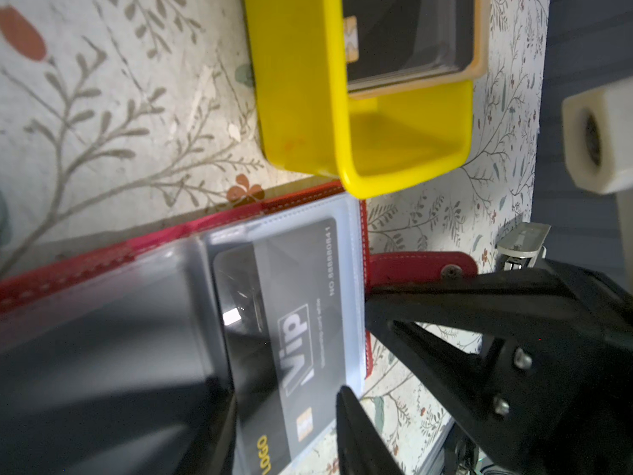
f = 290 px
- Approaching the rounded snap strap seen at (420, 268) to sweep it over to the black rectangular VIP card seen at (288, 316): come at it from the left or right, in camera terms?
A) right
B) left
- A
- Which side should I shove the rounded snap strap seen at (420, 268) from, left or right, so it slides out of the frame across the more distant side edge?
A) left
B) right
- B
